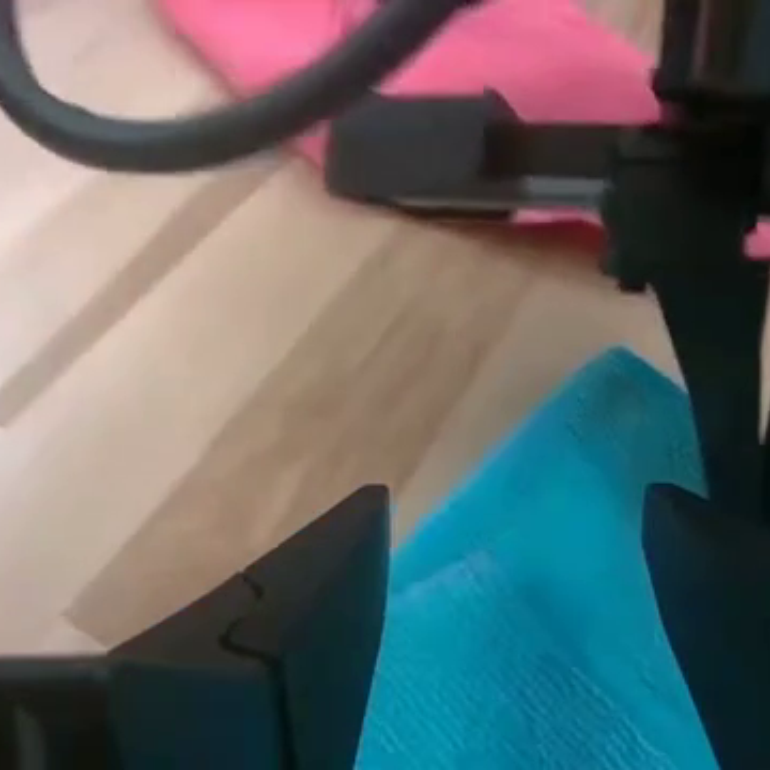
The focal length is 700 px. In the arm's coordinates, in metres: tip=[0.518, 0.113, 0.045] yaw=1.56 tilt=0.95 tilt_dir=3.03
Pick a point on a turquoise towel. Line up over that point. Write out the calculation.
Turquoise towel: pixel (527, 681)
Spot straight below the gripper: (465, 604)
Error right in the image ≈ 0.013 m
Error up in the image ≈ -0.015 m
Image right, in the arm's axes = (cos(yaw), sin(yaw)) = (cos(1.56), sin(1.56)) = (0.011, 1.000)
Image up, in the arm's axes = (-sin(yaw), cos(yaw)) = (-1.000, 0.011)
Move = error right × image right + error up × image up = 0.013 × (0.011, 1.000) + (-0.015) × (-1.000, 0.011) = (0.015, 0.013) m
Goal = tip + move = (0.518, 0.113) + (0.015, 0.013) = (0.533, 0.126) m
Length of the move = √(0.015² + 0.013²) = 0.01985 m
Lined up already (within 0.02 m)? 0.01985 < 0.02, so yes
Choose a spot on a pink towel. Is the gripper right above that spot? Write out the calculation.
Pink towel: pixel (527, 50)
Spot straight below the gripper: (465, 604)
Error right in the image ≈ 0.022 m
Error up in the image ≈ 0.197 m
Image right, in the arm's axes = (cos(yaw), sin(yaw)) = (cos(1.56), sin(1.56)) = (0.011, 1.000)
Image up, in the arm's axes = (-sin(yaw), cos(yaw)) = (-1.000, 0.011)
Move = error right × image right + error up × image up = 0.022 × (0.011, 1.000) + 0.197 × (-1.000, 0.011) = (-0.197, 0.024) m
Goal = tip + move = (0.518, 0.113) + (-0.197, 0.024) = (0.321, 0.137) m
Length of the move = √((-0.197)² + 0.024²) = 0.198 m
Lined up (within 0.02 m)? 0.198 ≥ 0.02, so no
